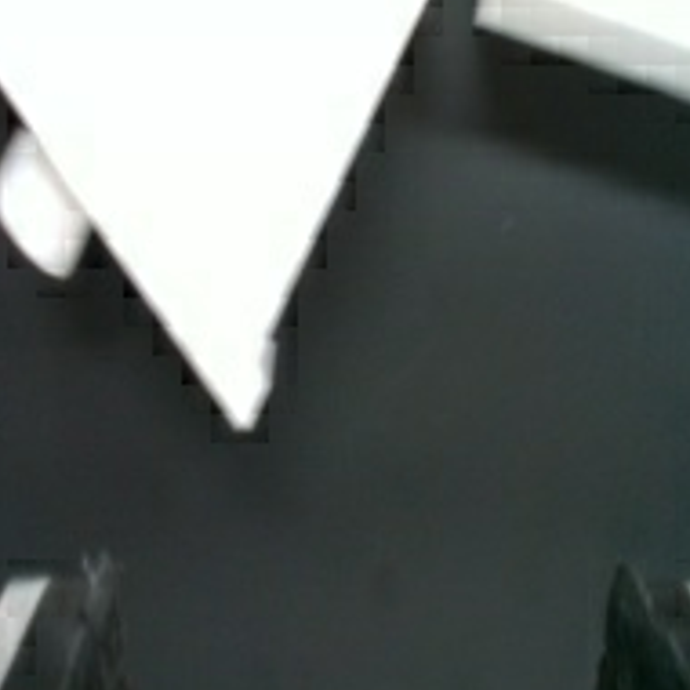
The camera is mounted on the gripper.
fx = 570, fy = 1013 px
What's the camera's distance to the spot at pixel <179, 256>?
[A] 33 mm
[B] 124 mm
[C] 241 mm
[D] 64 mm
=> [B]
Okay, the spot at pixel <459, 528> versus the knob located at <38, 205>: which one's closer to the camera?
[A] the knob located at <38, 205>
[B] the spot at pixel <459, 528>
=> [A]
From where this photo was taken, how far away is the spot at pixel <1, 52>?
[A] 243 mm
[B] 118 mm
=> [B]
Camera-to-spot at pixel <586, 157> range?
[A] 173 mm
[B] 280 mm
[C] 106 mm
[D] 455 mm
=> [A]
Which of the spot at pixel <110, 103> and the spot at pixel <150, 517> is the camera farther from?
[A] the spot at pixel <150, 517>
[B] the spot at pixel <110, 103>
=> [A]
